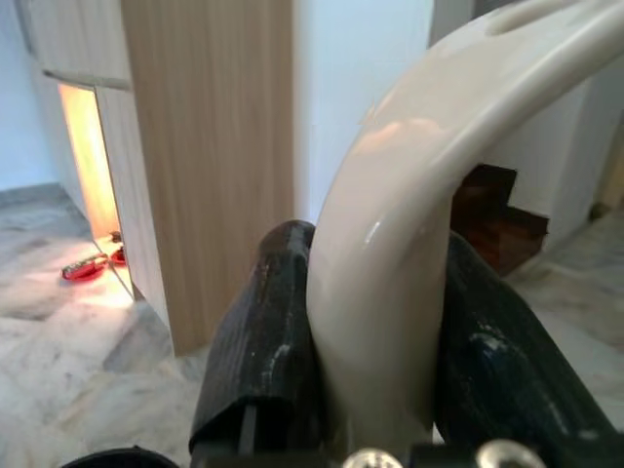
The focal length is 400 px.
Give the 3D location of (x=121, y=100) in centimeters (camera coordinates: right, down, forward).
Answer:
(-45.8, -30.8, 92.5)

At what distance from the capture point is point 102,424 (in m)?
0.915

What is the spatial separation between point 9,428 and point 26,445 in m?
0.076

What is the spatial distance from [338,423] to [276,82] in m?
1.093

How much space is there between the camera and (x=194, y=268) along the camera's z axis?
3.502 ft

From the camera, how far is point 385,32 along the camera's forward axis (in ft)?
2.794

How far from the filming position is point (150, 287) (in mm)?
1149

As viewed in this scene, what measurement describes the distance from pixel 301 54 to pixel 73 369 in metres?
1.065

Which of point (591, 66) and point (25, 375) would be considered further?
point (25, 375)

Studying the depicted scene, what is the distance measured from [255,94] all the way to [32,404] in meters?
0.959

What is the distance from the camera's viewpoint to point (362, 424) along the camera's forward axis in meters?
0.062

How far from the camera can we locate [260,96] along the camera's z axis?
1.041 m

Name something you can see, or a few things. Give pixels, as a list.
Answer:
- dustpan handle (409, 253)

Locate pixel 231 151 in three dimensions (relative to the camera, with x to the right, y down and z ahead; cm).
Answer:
(-21.8, -20.8, 103.5)

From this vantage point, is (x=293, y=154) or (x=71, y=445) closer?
(x=71, y=445)

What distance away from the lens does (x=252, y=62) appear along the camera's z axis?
99.8 centimetres

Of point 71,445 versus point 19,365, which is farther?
point 19,365

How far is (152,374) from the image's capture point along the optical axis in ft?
3.464
